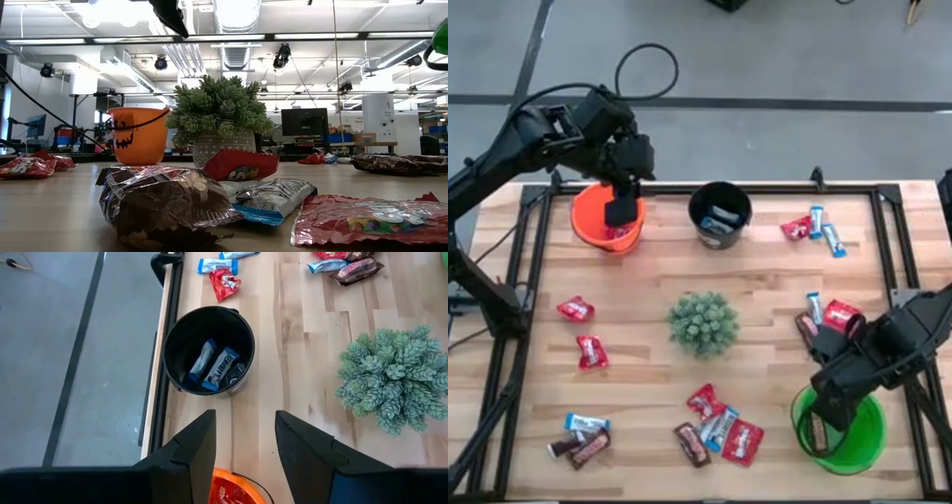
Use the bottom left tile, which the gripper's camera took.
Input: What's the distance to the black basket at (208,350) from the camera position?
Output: 44.5 cm
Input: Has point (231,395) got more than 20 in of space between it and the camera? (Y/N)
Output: N
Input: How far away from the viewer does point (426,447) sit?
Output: 36.4 cm
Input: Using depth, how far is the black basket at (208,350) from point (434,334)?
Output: 41.8 cm
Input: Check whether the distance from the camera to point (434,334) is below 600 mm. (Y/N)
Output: Y
